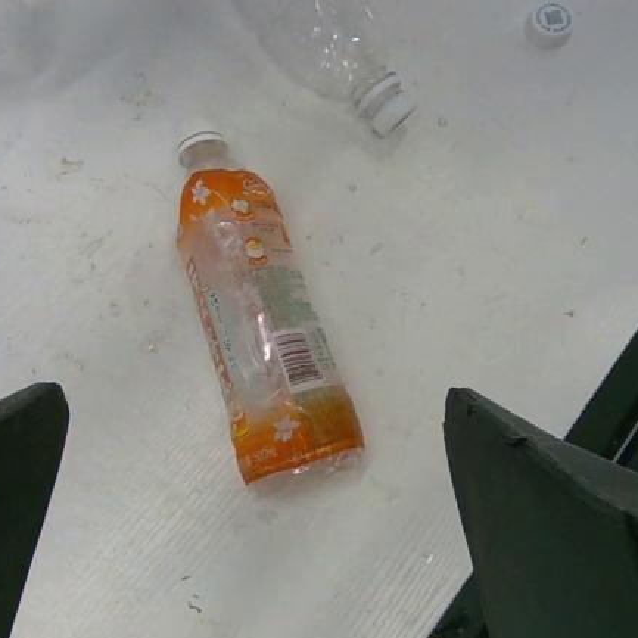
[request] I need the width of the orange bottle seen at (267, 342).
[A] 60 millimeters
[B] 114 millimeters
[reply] A
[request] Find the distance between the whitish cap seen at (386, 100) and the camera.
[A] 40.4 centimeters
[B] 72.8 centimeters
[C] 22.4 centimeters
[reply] A
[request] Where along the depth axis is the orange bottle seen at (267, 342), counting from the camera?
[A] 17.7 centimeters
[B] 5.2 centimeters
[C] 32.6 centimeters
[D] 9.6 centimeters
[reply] C
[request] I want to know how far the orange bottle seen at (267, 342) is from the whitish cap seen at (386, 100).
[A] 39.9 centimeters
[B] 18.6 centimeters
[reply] B
